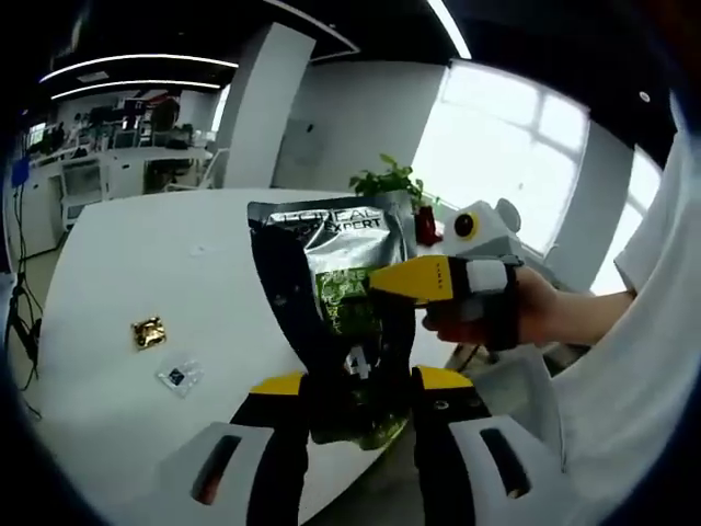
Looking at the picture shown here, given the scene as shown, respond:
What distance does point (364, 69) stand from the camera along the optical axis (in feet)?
7.969

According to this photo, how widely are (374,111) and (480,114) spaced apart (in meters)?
1.333

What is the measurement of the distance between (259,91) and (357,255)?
3.020 m

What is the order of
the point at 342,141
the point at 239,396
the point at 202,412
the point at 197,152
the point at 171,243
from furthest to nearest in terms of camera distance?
the point at 342,141 → the point at 197,152 → the point at 171,243 → the point at 239,396 → the point at 202,412

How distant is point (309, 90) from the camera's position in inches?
116.38

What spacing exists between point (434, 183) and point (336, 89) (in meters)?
2.059

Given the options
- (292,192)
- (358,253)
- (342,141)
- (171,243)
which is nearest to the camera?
(358,253)

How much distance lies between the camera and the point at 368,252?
5.14 inches

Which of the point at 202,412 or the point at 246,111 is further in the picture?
the point at 246,111

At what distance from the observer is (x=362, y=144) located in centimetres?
270.6

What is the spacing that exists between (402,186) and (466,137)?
1.699 m

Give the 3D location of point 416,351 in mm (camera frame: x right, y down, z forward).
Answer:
(129, 186, 452)

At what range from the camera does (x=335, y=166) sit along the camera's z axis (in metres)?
2.983

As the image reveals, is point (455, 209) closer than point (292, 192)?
No

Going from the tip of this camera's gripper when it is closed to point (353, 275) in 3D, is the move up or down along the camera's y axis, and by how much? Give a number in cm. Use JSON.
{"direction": "up", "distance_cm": 4.3}

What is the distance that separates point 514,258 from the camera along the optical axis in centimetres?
16.7

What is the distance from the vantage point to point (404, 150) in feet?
7.999

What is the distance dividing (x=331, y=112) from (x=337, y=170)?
930mm

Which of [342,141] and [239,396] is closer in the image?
[239,396]

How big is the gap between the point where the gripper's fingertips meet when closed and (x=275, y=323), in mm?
321

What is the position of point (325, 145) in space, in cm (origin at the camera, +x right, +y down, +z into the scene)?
(-41.8, -166.3, 298.4)

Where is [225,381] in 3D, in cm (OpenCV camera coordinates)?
(-18.7, 17.1, 26.3)

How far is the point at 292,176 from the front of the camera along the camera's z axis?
3409mm

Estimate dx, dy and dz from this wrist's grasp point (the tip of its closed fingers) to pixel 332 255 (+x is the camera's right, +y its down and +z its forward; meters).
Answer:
(-0.010, -0.054, 0.001)

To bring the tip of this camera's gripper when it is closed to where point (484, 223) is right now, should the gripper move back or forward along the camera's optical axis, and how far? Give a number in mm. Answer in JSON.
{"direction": "forward", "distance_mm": 65}

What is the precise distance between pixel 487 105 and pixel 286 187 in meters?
3.151

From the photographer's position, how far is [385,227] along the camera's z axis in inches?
5.50
